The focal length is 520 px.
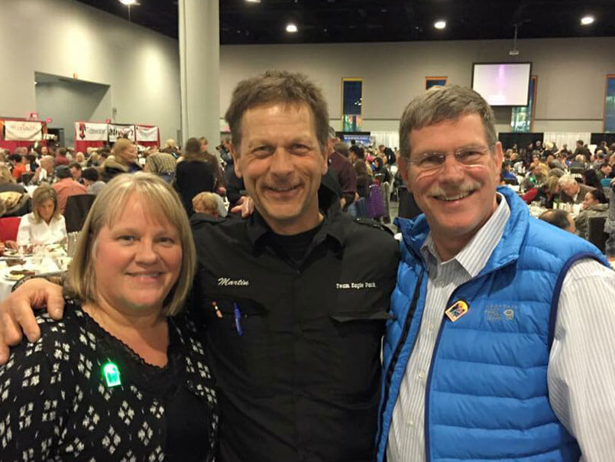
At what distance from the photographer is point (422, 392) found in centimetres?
126

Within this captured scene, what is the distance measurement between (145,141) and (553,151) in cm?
1422

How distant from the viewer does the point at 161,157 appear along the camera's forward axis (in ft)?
27.1

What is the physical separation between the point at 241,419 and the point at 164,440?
0.77 ft

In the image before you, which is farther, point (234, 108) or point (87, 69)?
point (87, 69)

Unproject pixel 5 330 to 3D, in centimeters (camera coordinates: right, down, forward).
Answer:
(-68, 22, 117)

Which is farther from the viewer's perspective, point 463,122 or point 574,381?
point 463,122

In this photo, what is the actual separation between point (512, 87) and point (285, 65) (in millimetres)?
9193

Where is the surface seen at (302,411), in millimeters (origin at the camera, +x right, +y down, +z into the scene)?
(-12, 484, 1393)

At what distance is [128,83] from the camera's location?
20277 millimetres

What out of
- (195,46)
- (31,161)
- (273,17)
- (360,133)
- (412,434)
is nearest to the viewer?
(412,434)

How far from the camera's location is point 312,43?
21891 mm

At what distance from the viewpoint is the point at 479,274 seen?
1225 millimetres

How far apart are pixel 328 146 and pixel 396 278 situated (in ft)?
1.45

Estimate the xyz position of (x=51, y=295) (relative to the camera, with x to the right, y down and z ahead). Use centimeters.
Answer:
(-63, 16, 128)

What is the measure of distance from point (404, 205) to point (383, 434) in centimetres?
697

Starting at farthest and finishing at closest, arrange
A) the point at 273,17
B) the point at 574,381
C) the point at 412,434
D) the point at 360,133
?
the point at 360,133, the point at 273,17, the point at 412,434, the point at 574,381

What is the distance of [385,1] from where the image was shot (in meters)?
15.2

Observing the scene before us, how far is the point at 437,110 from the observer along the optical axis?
129 centimetres

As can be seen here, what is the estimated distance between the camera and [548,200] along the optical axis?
8.25 metres

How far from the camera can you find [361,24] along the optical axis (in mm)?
18548

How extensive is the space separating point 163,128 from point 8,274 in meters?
19.3

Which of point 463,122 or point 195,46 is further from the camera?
point 195,46
